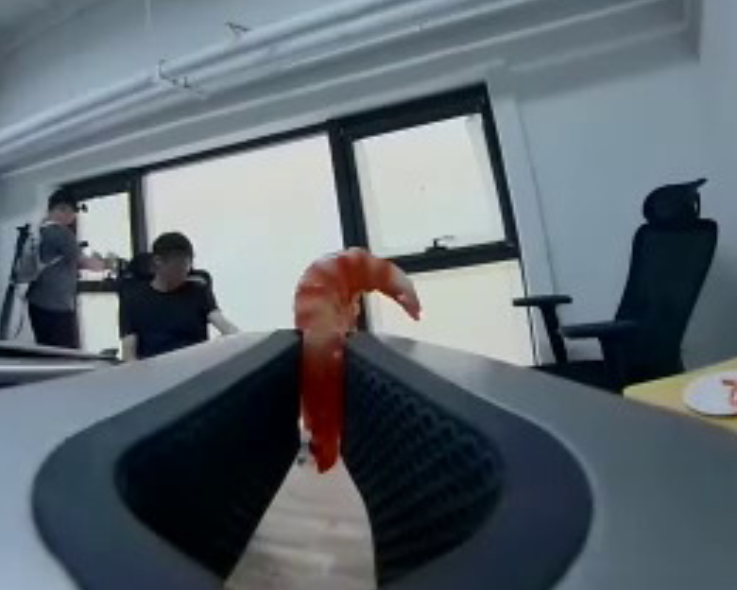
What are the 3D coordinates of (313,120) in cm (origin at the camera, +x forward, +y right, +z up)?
(228.4, -31.6, 98.3)

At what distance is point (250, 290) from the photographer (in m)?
2.77

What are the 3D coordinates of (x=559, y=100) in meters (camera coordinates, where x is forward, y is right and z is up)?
(1.794, 0.936, 0.854)

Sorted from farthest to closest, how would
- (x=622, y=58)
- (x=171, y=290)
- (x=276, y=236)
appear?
(x=276, y=236)
(x=171, y=290)
(x=622, y=58)

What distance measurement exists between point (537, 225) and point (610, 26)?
104.2 centimetres

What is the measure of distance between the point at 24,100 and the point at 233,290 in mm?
2502

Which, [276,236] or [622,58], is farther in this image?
[276,236]

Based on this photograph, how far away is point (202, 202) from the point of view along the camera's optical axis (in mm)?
2790

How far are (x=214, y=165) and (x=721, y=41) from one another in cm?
295.2

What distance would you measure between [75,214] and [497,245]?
3077mm

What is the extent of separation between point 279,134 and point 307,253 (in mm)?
772

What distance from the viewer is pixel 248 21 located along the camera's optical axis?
6.558ft

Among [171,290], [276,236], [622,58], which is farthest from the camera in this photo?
[276,236]

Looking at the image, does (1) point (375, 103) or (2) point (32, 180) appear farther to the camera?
(2) point (32, 180)

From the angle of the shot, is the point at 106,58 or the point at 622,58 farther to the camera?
the point at 106,58

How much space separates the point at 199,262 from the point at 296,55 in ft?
5.37

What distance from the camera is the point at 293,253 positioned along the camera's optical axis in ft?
8.65

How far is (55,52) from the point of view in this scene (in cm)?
250.4

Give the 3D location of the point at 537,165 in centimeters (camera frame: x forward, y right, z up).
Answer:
(189.2, 80.6, 56.2)

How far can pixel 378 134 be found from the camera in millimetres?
2340

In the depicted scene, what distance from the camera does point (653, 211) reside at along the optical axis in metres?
1.55

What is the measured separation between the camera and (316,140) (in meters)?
2.45

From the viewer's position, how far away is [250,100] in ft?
7.41
